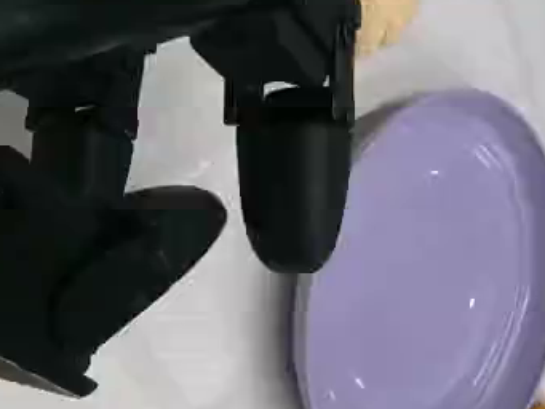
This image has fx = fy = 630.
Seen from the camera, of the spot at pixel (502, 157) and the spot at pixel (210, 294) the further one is the spot at pixel (502, 157).
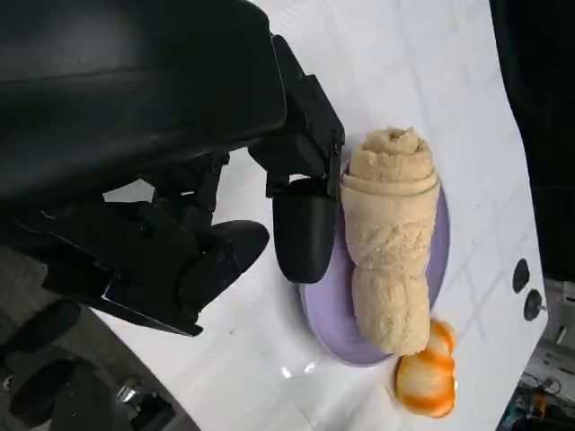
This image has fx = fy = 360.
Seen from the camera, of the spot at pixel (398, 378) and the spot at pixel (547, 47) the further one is the spot at pixel (547, 47).
